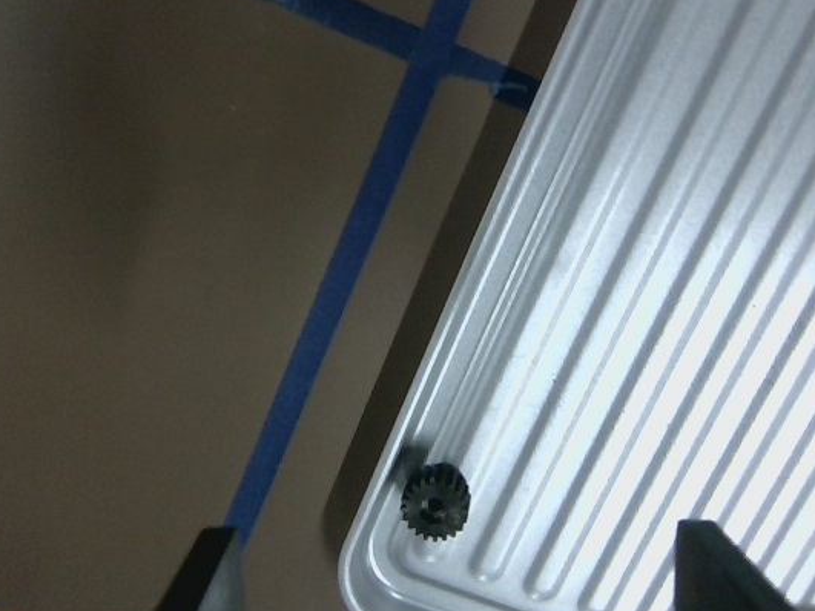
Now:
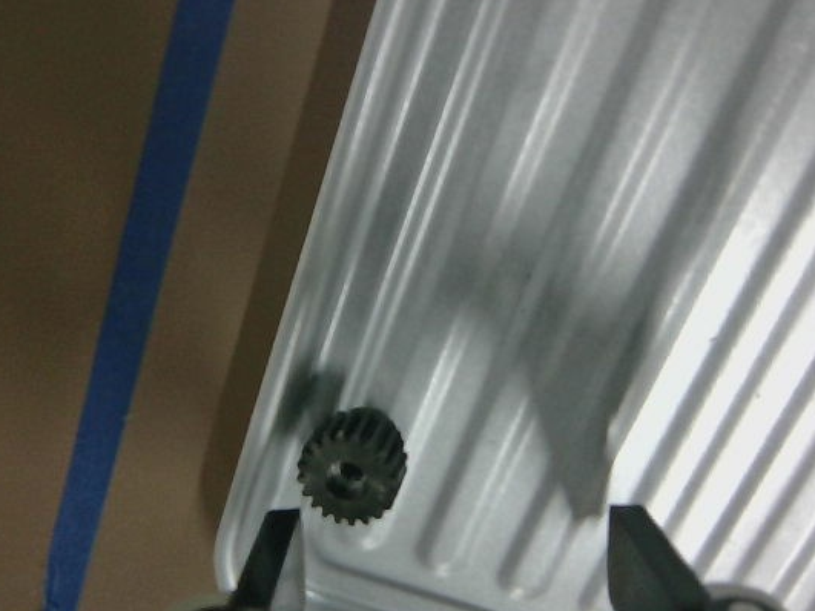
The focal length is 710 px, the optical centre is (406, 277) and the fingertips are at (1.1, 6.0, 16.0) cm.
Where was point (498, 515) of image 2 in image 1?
[527, 539]
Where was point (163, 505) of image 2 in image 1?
[297, 532]
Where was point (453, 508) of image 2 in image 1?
[497, 534]
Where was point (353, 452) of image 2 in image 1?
[440, 491]
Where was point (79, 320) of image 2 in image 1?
[257, 399]
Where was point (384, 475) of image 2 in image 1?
[459, 507]
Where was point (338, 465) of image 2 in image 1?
[426, 501]
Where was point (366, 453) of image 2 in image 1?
[448, 492]
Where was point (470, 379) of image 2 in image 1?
[512, 446]
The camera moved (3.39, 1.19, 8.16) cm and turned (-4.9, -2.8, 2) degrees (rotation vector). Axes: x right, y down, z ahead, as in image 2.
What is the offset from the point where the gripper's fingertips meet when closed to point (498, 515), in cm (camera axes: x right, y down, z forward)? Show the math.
Match in image 1: (527, 539)
Lens distortion: small
Corrected for the turn = (527, 539) rotated by (4.9, 2.8, -2) degrees = (567, 469)
Parallax in x = 567 − 498 = 69 px
Pixels from centre = 567 − 406 = 161 px
Depth = (focal length × move right − pixels from centre × move ahead) / parallax = (710 × 3.39 − 161 × 8.16) / 69 = (2406.9 − 1313.76) / 69 = 1093.14 / 69 = 15.8 cm
Right of the camera = (x − centre x) × depth / focal length = (498 − 406) × 15.8 / 710 = 2.0 cm
Down from the camera = (y − centre y) × depth / focal length = (515 − 277) × 15.8 / 710 = 5.3 cm
Offset = (right, down, depth) − fingertips = (2.0, 5.3, 15.8) − (1.1, 6.0, 16.0) = (0.9, -0.7, -0.2) cm
Between the fingers? yes
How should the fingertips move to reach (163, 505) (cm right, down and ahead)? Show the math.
Match in image 1: (297, 532)
Lens distortion: small
Corrected for the turn = (297, 532) rotated by (4.9, 2.8, -2) degrees = (342, 467)
Parallax in x = 342 − 163 = 179 px
Pixels from centre = 342 − 406 = -64 px
Depth = (focal length × move right − pixels from centre × move ahead) / parallax = (710 × 3.39 − (-64) × 8.16) / 179 = (2406.9 − (-522.24)) / 179 = 2929.14 / 179 = 16.4 cm
Right of the camera = (x − centre x) × depth / focal length = (163 − 406) × 16.4 / 710 = -5.6 cm
Down from the camera = (y − centre y) × depth / focal length = (505 − 277) × 16.4 / 710 = 5.3 cm
Offset = (right, down, depth) − fingertips = (-5.6, 5.3, 16.4) − (1.1, 6.0, 16.0) = (-6.7, -0.7, 0.4) cm
Between the fingers? no
